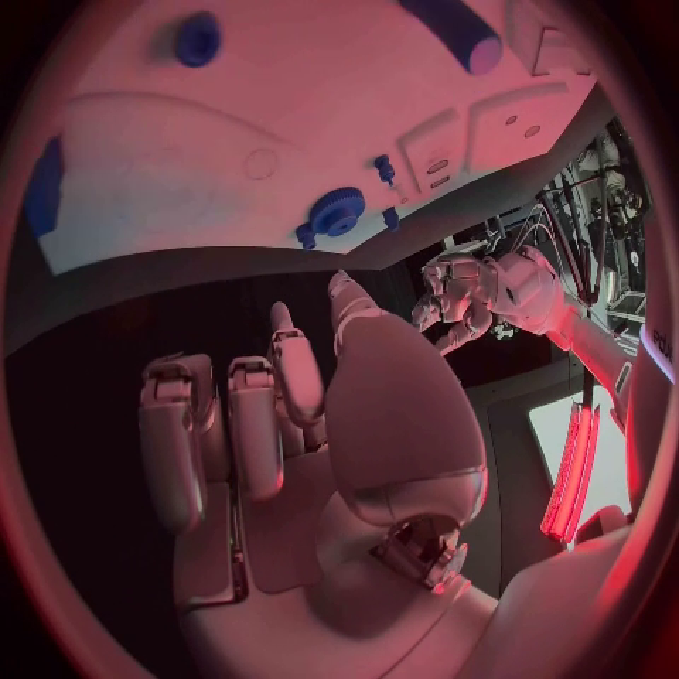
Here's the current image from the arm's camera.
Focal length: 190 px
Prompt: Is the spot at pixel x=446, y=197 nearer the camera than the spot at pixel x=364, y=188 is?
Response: nope

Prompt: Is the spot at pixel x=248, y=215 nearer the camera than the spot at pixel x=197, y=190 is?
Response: nope

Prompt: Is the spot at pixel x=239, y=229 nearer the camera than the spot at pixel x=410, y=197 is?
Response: yep

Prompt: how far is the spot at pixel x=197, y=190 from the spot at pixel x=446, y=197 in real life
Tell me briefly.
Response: About 32.7 centimeters.

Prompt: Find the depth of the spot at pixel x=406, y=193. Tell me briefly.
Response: Around 20.0 centimeters.

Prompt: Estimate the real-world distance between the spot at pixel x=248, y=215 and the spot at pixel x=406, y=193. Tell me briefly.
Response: Best guess: 18.5 centimeters.

